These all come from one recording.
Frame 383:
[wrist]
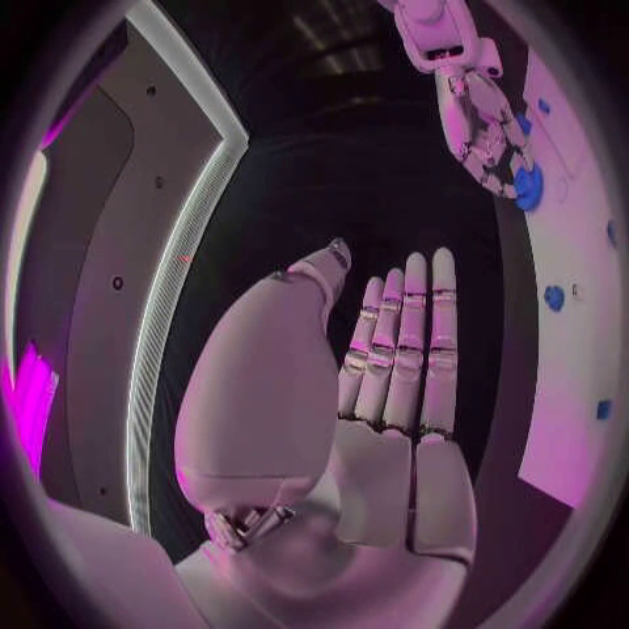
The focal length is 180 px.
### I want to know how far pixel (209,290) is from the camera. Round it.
approx. 39 in

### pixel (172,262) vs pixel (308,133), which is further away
pixel (172,262)

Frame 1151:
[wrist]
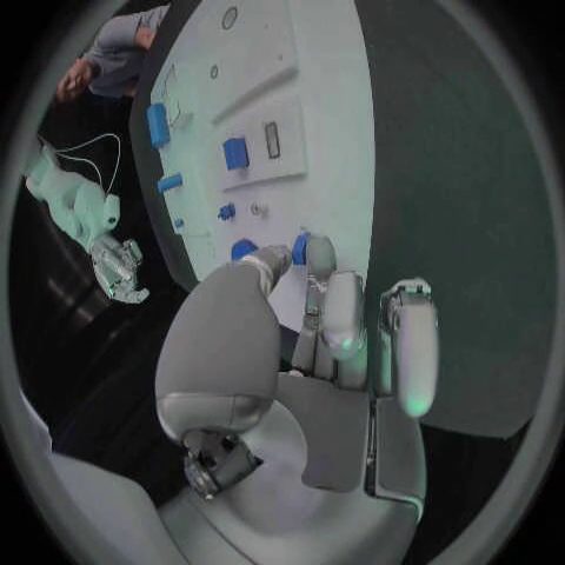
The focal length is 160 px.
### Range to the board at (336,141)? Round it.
approx. 4 in

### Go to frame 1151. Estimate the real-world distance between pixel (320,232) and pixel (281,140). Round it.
approx. 3 in

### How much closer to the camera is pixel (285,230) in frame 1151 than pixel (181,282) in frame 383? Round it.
41 in

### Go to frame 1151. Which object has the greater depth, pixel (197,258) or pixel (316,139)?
pixel (197,258)

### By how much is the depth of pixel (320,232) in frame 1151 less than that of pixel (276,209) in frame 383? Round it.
29 in

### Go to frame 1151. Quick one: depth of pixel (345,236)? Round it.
approx. 5 in

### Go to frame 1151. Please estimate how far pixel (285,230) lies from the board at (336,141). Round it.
approx. 3 in

